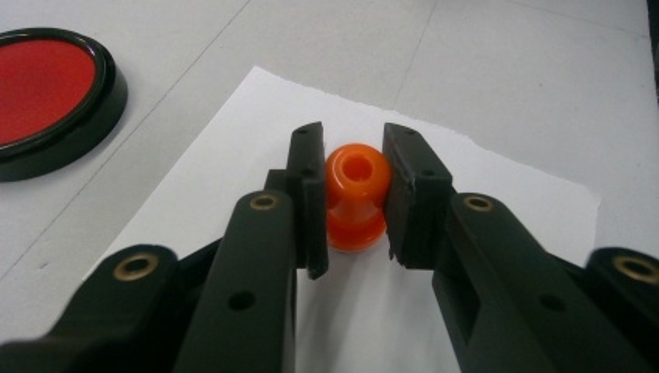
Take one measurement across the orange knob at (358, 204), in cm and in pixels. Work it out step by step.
Physical span: about 3.2 cm
Endpoints: (358, 145), (358, 250)
Span in pixels = 250 - 145 = 105 px
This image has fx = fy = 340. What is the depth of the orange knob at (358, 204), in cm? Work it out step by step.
Distance from the camera = focal length * physical span / span in pixels = 340 * 3.2 / 105 = 10.4 cm
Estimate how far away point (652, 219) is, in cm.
12.1
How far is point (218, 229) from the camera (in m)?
0.11
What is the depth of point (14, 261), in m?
0.11
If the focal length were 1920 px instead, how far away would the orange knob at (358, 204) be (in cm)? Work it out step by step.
Distance from the camera = focal length * physical span / span in pixels = 1920 * 3.2 / 105 = 58.5 cm
